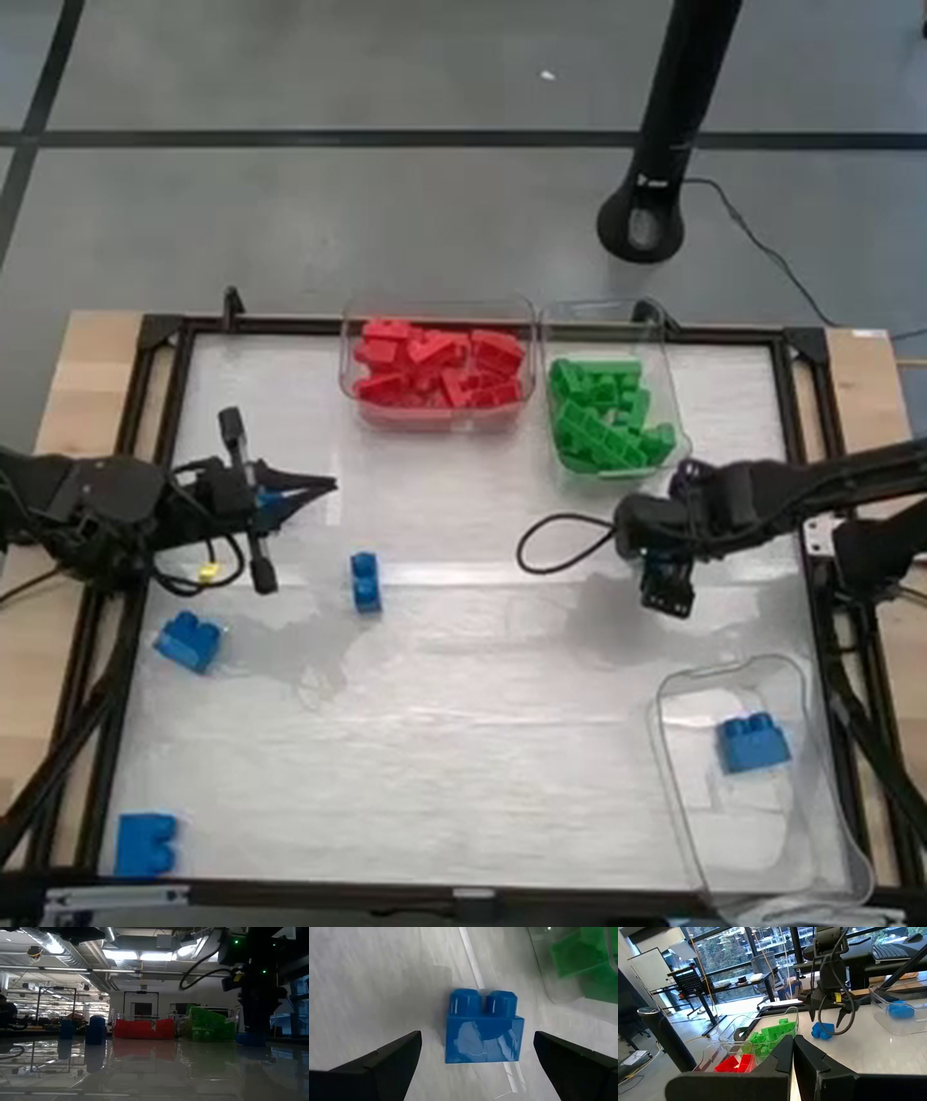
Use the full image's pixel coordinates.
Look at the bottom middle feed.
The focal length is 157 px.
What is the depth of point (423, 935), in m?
0.141
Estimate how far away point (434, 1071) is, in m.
0.164
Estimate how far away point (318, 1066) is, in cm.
14.4
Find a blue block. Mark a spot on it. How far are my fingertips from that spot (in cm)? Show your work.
Where the fingertips would meet: pixel (477, 1040), depth ≈ 10.9 cm
Blue block: pixel (483, 1025), depth ≈ 13.2 cm
Forward = object depth − fingertip depth = 13.2 − 10.9 = 2.3 cm
Right of the fingertips ≈ 0.7 cm
Down from the fingertips ≈ -0.8 cm
Total distance = √(forward² + right² + down²) = √(2.3² + 0.7² + (-0.8)²) = 2.5 cm
